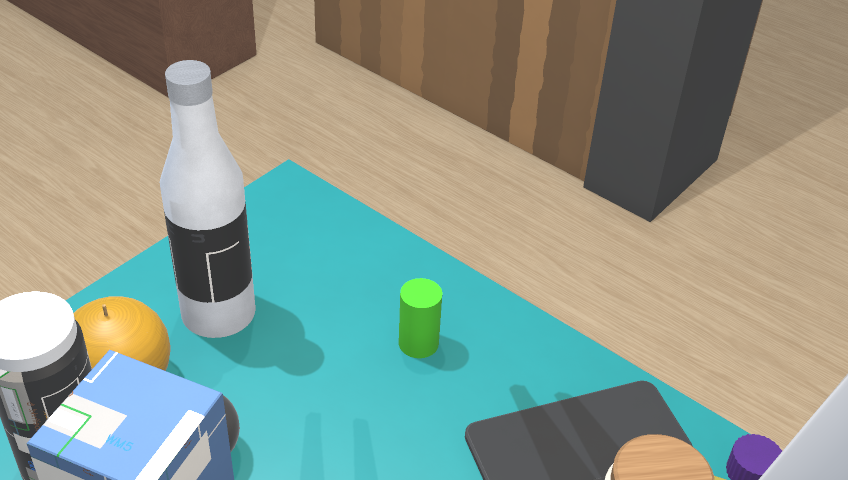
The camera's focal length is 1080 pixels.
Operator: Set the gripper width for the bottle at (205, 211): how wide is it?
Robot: 58 mm
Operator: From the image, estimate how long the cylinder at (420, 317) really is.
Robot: 64 mm
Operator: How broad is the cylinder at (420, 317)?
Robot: 31 mm
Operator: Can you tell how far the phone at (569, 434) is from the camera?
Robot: 794 mm
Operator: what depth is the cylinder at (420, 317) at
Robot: 823 mm
